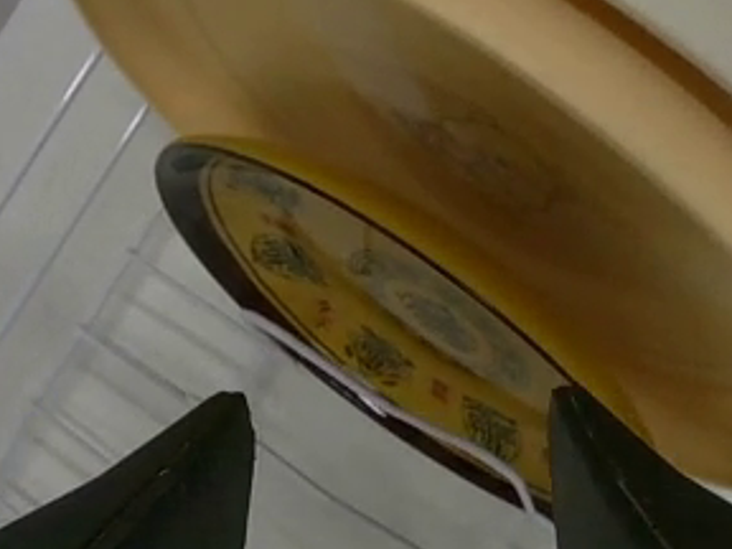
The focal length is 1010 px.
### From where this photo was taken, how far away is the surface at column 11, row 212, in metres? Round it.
Around 0.38 m

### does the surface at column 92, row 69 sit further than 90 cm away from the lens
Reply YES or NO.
NO

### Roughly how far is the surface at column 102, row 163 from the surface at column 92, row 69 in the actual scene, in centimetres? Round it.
Around 4 cm

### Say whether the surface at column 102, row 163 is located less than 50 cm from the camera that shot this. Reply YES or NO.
YES

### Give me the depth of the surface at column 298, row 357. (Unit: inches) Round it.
Around 13 in

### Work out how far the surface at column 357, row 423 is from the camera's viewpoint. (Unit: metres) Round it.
Around 0.33 m

